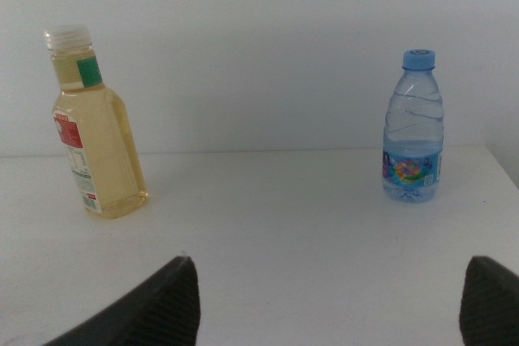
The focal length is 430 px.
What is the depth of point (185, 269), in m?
0.105
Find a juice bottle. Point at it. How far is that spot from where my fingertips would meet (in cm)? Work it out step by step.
Where the fingertips would meet: pixel (331, 288), depth: about 11.9 cm
Juice bottle: pixel (94, 129), depth: about 45.0 cm
Forward = object depth - fingertip depth = 45.0 - 11.9 = 33.1 cm
Right of the fingertips: about -22.6 cm
Down from the fingertips: about -7.7 cm
Total distance = sqrt(forward^2 + right^2 + down^2) = sqrt(33.1^2 + (-22.6)^2 + (-7.7)^2) = 40.8 cm
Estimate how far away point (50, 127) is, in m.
0.671
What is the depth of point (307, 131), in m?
0.644
